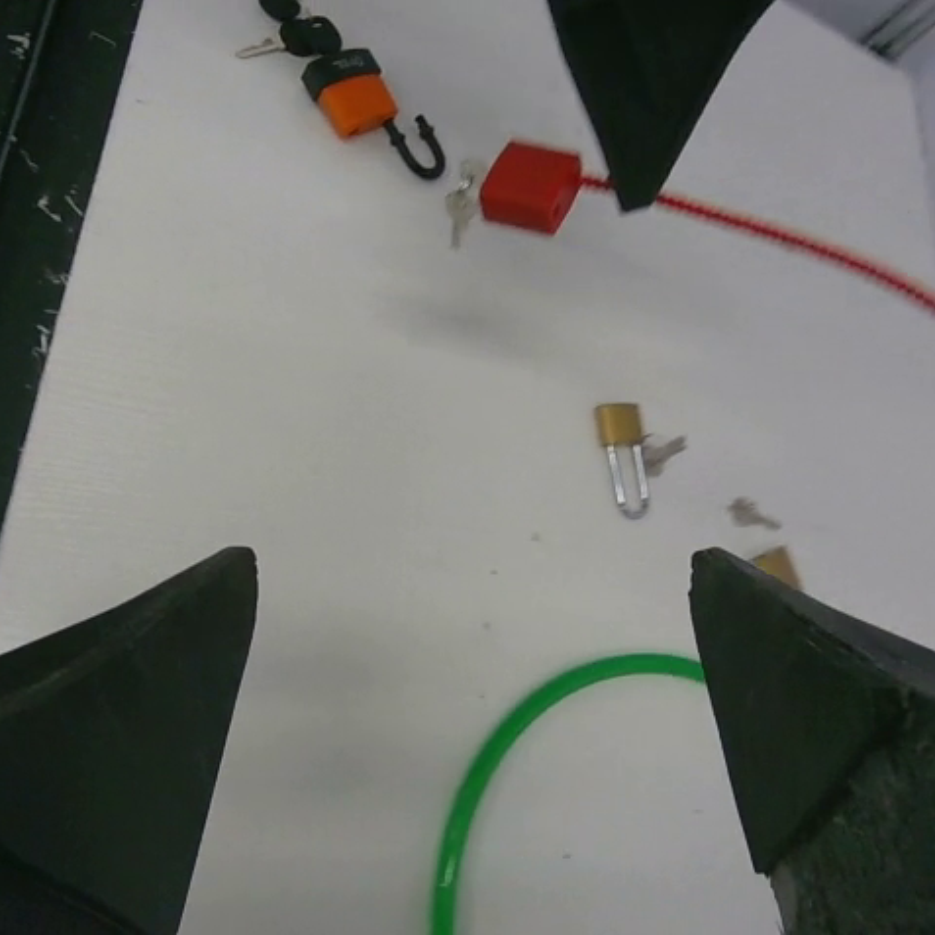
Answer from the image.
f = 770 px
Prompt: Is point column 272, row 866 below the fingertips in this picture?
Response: Yes

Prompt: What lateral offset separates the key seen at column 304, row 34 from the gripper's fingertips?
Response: 0.101 m left

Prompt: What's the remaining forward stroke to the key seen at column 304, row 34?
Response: Roughly 0.404 m

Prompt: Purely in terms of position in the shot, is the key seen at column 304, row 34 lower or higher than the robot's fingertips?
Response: Higher

